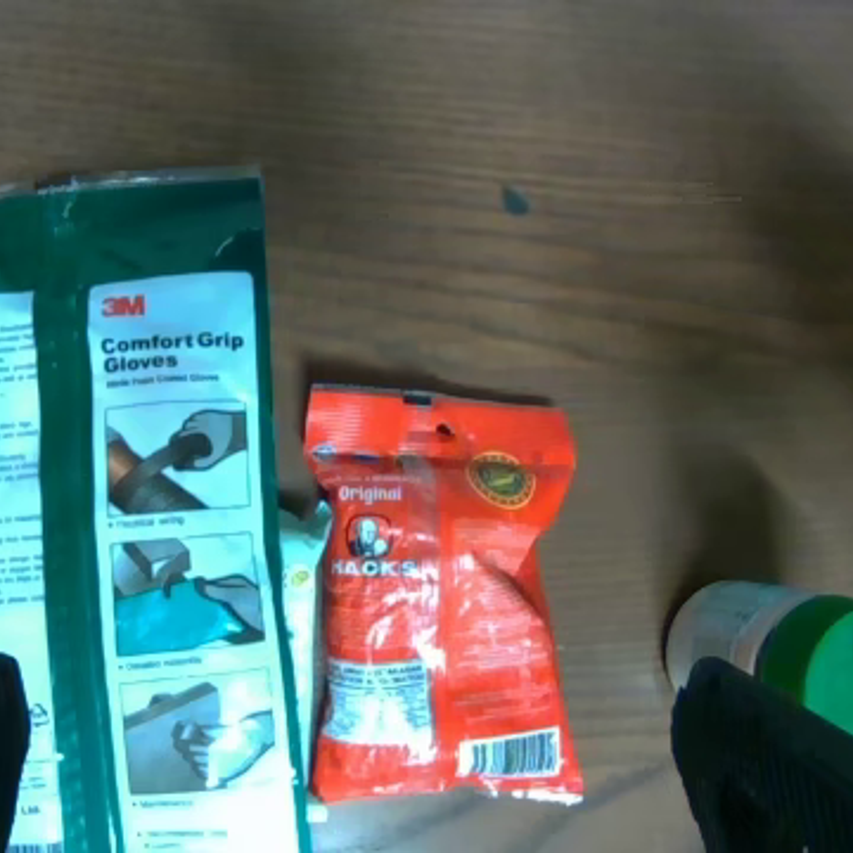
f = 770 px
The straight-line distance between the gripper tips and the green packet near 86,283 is 8.9 in.
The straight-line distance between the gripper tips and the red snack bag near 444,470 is 8.3 in.
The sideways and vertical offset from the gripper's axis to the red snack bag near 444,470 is 1.5 in right and 3.0 in down.
